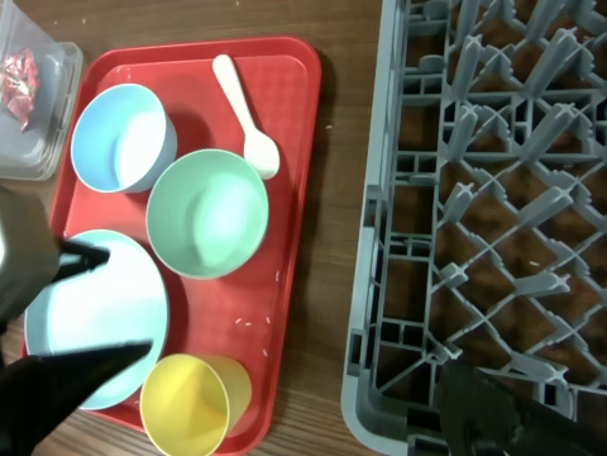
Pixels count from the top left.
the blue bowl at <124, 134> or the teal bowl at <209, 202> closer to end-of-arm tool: teal bowl
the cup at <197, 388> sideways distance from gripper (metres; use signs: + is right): -0.04
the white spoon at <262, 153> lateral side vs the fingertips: right
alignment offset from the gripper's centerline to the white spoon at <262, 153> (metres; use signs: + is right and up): [0.02, -0.03]
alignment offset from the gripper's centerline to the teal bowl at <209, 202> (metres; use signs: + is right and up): [-0.04, -0.08]
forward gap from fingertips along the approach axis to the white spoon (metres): 0.33
